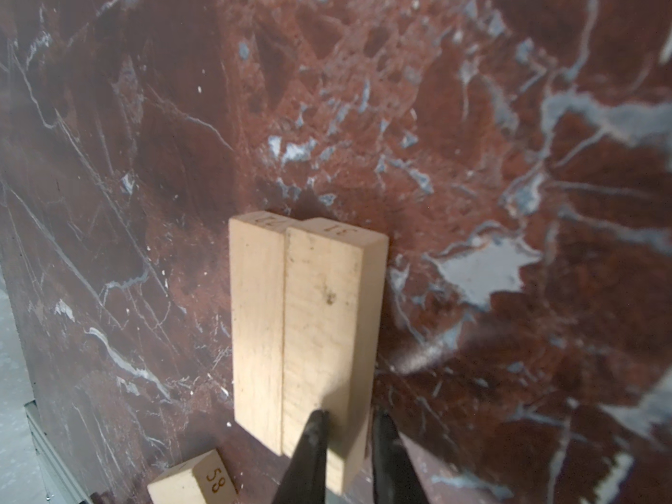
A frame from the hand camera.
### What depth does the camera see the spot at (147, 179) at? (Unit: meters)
approx. 0.157 m

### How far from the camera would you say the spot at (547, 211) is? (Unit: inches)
approx. 2.6 in

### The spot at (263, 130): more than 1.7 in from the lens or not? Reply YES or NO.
YES

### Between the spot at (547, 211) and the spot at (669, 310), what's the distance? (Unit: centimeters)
approx. 2.6 cm

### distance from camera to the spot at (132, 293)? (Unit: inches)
approx. 7.7 in

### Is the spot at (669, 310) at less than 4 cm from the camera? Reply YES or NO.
NO

